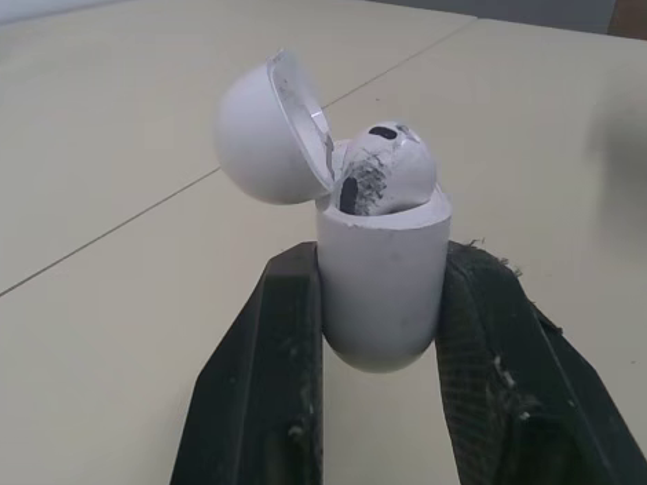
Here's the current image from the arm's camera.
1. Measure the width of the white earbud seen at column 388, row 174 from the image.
To fit around the white earbud seen at column 388, row 174, the fingers should spread 1.3 centimeters.
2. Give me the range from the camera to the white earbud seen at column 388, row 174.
From where the picture was taken, the white earbud seen at column 388, row 174 is about 7.4 centimeters away.
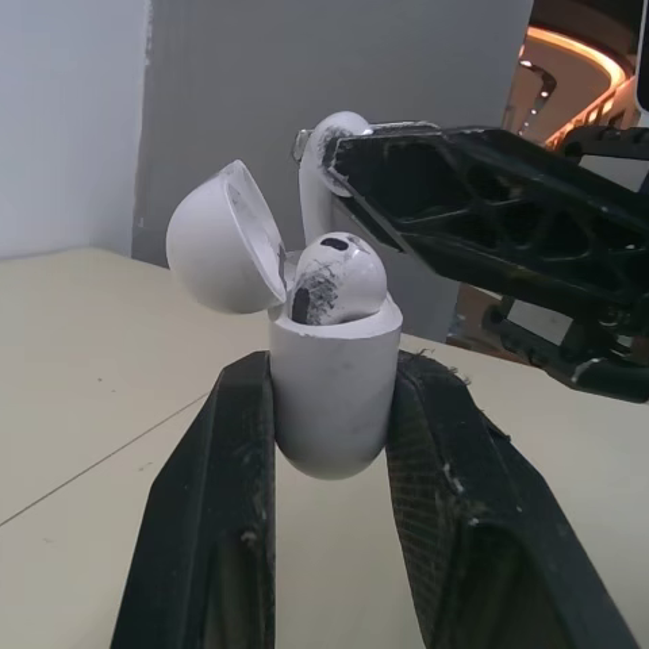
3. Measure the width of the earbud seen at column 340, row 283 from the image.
To fit around the earbud seen at column 340, row 283, the fingers should spread 1.4 centimeters.
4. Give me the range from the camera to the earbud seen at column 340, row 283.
From where the picture was taken, the earbud seen at column 340, row 283 is about 7.6 centimeters away.
